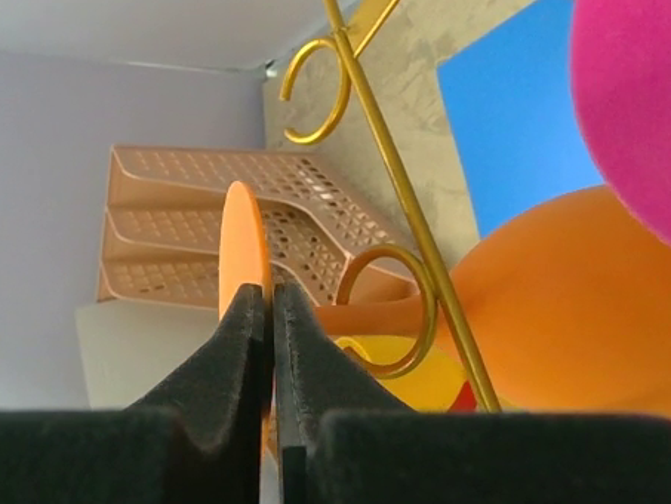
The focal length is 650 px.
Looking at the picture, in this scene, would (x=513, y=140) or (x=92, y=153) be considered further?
(x=92, y=153)

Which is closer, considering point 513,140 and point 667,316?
point 667,316

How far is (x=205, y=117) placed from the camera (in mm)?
1002

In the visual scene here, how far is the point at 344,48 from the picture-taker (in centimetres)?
18.4

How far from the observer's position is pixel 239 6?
2.550 feet

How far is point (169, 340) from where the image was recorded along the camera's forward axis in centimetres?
80.1

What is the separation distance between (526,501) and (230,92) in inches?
41.12

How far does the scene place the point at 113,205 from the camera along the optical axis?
0.77 meters

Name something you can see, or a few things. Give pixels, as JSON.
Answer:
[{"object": "curled gold rail", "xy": [379, 128]}]

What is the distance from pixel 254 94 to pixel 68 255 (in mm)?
394

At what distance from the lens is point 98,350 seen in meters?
0.77

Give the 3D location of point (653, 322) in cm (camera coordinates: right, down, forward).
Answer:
(7.7, 1.7, 16.5)

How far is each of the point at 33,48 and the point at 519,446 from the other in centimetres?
97.5

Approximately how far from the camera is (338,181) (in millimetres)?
801

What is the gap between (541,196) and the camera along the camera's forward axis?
0.54m

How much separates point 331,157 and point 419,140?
0.18m

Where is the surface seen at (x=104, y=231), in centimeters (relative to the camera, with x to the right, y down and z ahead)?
(-29.0, -2.5, 78.2)

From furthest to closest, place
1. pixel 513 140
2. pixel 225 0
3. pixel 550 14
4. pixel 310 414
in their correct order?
pixel 225 0
pixel 513 140
pixel 550 14
pixel 310 414
